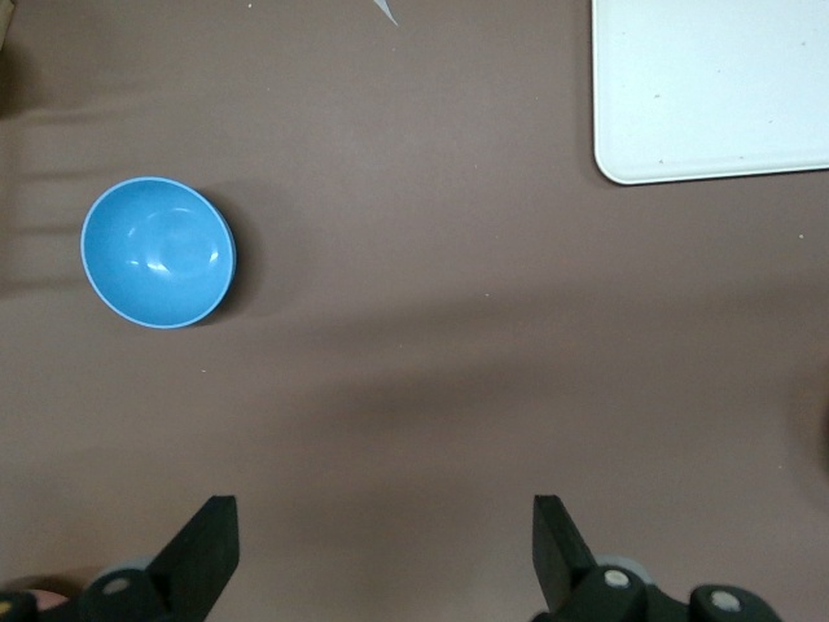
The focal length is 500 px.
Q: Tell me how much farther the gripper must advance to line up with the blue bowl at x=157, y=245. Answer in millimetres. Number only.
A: 325
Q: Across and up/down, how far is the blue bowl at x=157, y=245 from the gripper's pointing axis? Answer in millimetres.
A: left: 241 / up: 102
